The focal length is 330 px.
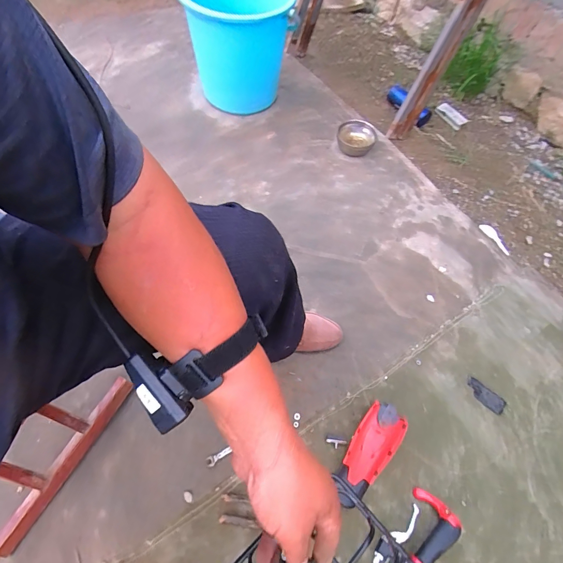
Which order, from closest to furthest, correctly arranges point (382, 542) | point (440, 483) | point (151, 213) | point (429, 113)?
point (151, 213) → point (382, 542) → point (440, 483) → point (429, 113)

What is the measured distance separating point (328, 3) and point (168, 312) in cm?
179.1

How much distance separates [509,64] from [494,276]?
0.706m

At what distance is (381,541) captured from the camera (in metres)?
0.569

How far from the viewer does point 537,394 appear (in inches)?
28.95

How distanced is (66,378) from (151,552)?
1.414ft

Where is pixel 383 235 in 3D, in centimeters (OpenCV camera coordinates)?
(28.4, -12.9, 93.3)

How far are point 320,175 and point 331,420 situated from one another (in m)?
0.719

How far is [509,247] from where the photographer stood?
3.057 feet

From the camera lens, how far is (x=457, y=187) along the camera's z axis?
1018 millimetres

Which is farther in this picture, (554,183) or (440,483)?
(554,183)

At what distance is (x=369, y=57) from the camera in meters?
1.356

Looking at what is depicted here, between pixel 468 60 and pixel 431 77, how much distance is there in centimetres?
36.0

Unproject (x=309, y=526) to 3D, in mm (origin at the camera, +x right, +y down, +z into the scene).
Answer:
(22, 194, 265)

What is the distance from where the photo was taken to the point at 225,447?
65.3 cm

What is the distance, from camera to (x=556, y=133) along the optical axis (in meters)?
1.105

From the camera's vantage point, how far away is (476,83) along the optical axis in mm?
1125

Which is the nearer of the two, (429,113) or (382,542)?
(382,542)

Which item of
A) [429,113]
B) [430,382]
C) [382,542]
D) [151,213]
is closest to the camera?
[151,213]

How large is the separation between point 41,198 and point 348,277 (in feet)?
2.426

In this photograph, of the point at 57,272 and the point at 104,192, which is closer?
the point at 104,192

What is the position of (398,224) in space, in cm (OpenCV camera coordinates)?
(33.2, -16.3, 95.0)

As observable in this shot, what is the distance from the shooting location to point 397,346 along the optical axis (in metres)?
0.777
